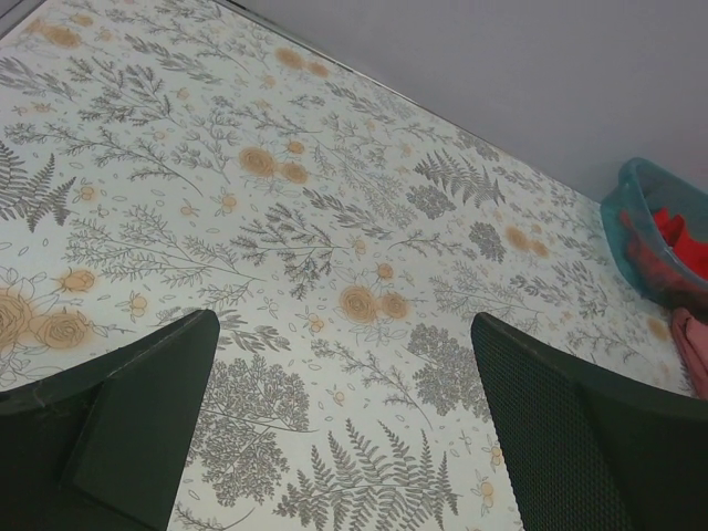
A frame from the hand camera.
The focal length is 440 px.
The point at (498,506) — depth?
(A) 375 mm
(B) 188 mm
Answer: A
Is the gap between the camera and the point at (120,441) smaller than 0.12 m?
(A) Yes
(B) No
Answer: A
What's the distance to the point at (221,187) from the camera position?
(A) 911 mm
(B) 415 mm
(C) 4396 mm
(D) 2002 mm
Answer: B
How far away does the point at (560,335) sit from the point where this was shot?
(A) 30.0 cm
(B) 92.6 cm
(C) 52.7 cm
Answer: C
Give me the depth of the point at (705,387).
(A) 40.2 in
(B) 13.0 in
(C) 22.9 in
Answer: C
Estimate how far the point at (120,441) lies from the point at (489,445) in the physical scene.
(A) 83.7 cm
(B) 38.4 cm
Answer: B
